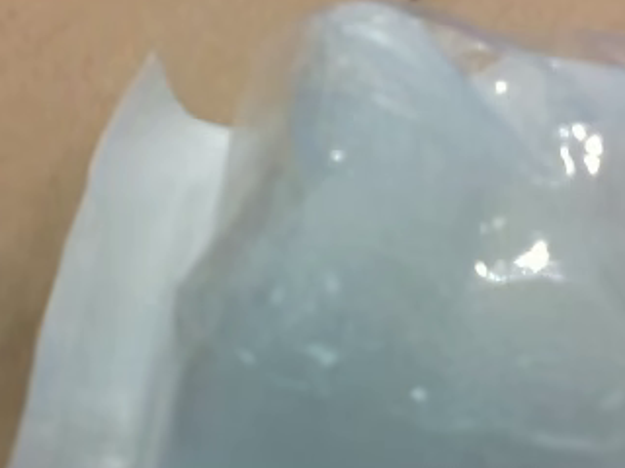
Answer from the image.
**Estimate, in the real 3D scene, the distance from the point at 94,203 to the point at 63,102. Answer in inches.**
0.9

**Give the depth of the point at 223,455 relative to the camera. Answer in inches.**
3.7

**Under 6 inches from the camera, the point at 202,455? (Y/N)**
Y

